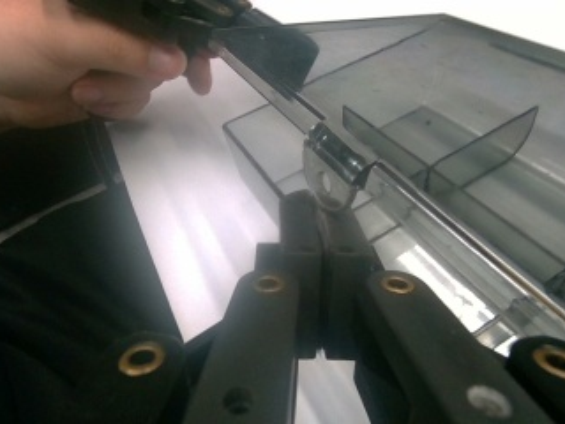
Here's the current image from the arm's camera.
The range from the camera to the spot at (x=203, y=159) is 8.9 in.
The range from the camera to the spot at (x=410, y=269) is 5.9 in.
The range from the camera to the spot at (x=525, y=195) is 6.5 in.
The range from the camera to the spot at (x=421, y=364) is 2.0 in.
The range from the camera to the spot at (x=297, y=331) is 2.5 in.
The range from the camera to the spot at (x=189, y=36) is 7.1 in.
